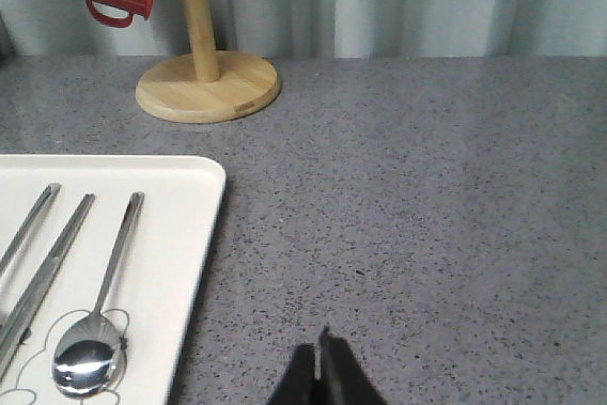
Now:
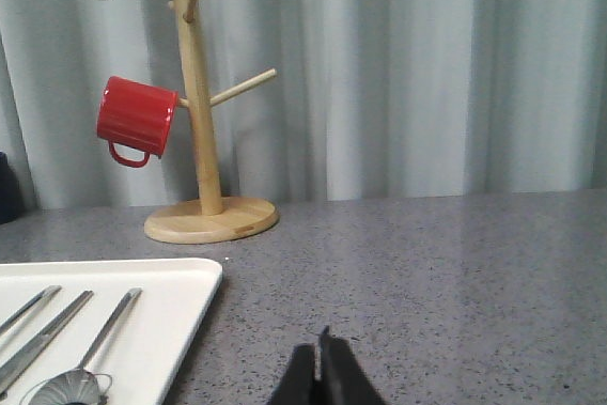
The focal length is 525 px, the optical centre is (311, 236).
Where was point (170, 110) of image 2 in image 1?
out of view
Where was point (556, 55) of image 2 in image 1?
out of view
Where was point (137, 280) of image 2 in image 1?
[138, 180]
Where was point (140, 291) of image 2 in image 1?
[143, 196]
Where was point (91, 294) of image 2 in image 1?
[93, 198]
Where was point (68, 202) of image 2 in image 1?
[48, 47]
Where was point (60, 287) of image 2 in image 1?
[59, 186]
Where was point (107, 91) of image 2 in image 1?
out of view
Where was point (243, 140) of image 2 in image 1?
out of view
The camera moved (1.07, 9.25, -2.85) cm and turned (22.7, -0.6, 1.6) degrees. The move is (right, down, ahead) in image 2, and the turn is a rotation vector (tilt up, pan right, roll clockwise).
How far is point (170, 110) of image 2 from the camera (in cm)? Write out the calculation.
Same point in image 1: out of view, so can't triangulate
Depth ~ 52.6 cm
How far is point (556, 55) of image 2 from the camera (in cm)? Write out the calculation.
Same point in image 1: out of view, so can't triangulate
Depth ~ 61.7 cm
